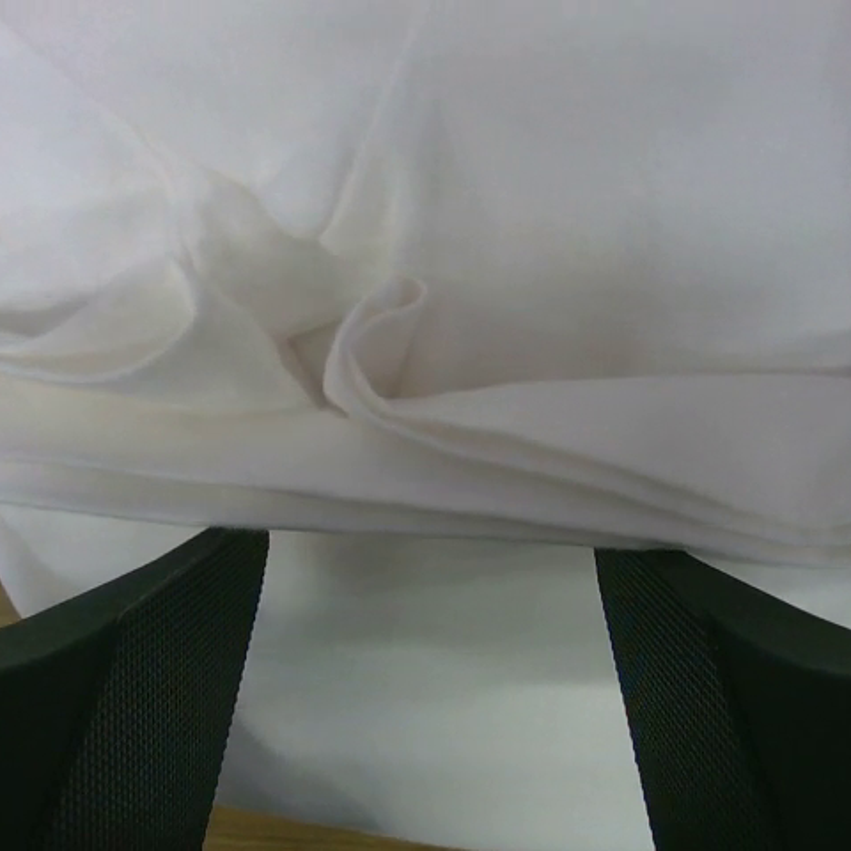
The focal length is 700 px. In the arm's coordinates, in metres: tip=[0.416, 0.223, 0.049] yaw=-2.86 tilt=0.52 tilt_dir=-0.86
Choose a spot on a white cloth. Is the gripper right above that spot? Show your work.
White cloth: pixel (513, 270)
Going straight down, the gripper lands at: (438, 495)
Gap right in the image ≈ 0.016 m
Gap up in the image ≈ 0.051 m
Image right, in the arm's axes = (cos(yaw), sin(yaw)) = (cos(-2.86), sin(-2.86)) = (-0.961, -0.278)
Image up, in the arm's axes = (-sin(yaw), cos(yaw)) = (0.278, -0.961)
Move = gap right * image right + gap up * image up = 0.016 * (-0.961, -0.278) + 0.051 * (0.278, -0.961) = (-0.001, -0.053) m
Goal = tip + move = (0.416, 0.223) + (-0.001, -0.053) = (0.415, 0.170) m
Length of the move = sqrt((-0.001)^2 + (-0.053)^2) = 0.053 m
Lined up (within 0.02 m)? 0.053 >= 0.02, so no
